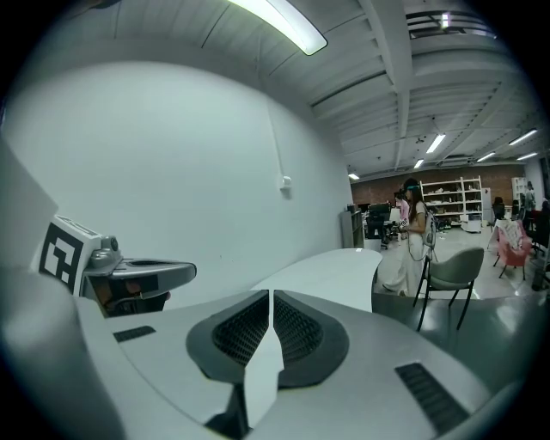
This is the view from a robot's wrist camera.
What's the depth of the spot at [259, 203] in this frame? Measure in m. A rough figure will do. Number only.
0.75

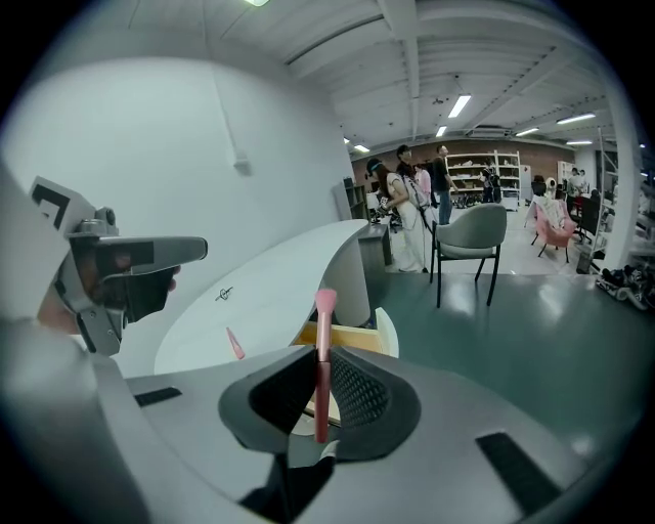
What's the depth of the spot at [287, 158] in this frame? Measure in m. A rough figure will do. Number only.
1.03

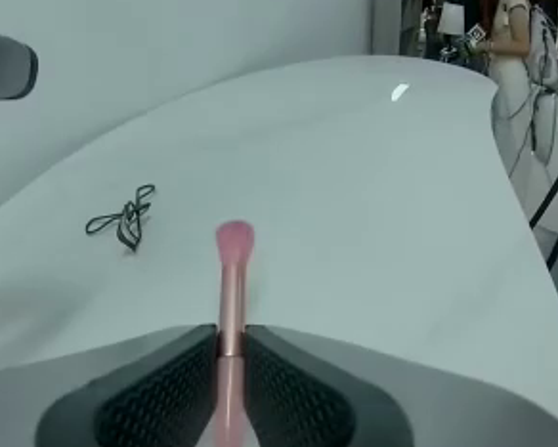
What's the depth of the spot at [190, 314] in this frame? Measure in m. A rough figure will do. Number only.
0.19

